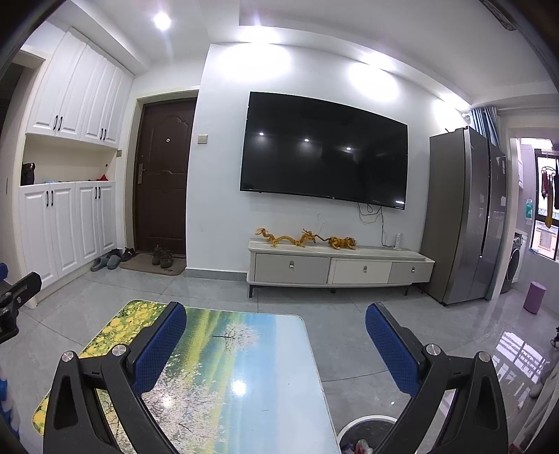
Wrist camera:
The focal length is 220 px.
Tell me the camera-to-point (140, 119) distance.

roughly 204 centimeters

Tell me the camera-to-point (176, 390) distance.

roughly 32 centimeters

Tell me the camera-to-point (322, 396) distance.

roughly 35 centimeters

